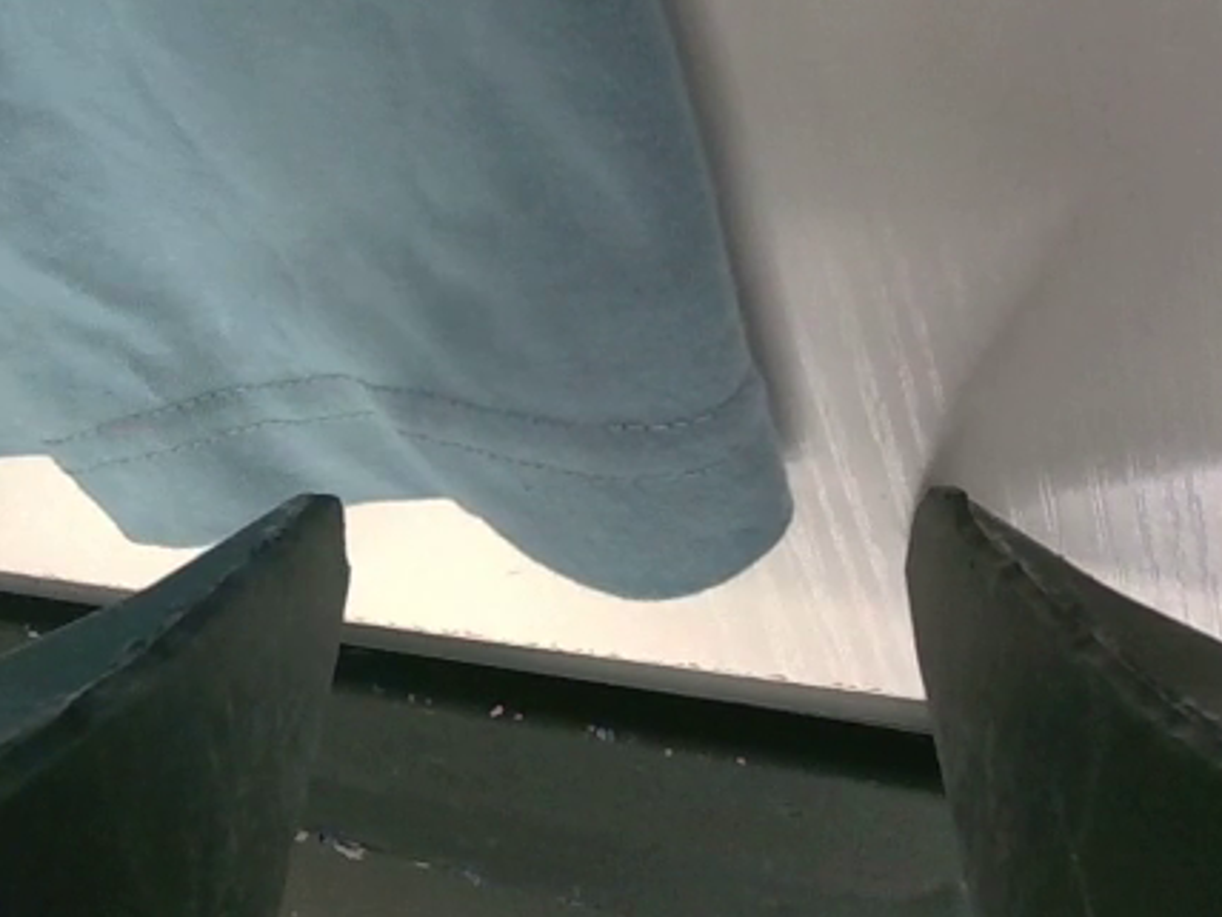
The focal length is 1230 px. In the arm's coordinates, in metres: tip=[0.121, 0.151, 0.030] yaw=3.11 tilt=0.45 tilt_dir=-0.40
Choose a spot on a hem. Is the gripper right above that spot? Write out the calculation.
Hem: pixel (569, 467)
Where the gripper would land: (634, 458)
Gap right in the image ≈ -0.008 m
Gap up in the image ≈ -0.004 m
Image right, in the arm's axes = (cos(yaw), sin(yaw)) = (cos(3.11), sin(3.11)) = (-1.000, 0.032)
Image up, in the arm's axes = (-sin(yaw), cos(yaw)) = (-0.032, -1.000)
Move = gap right × image right + gap up × image up = -0.008 × (-1.000, 0.032) + (-0.004) × (-0.032, -1.000) = (0.008, 0.004) m
Goal = tip + move = (0.121, 0.151) + (0.008, 0.004) = (0.129, 0.155) m
Length of the move = √(0.008² + 0.004²) = 0.009 m
Lined up (within 0.02 m)? 0.009 < 0.02, so yes
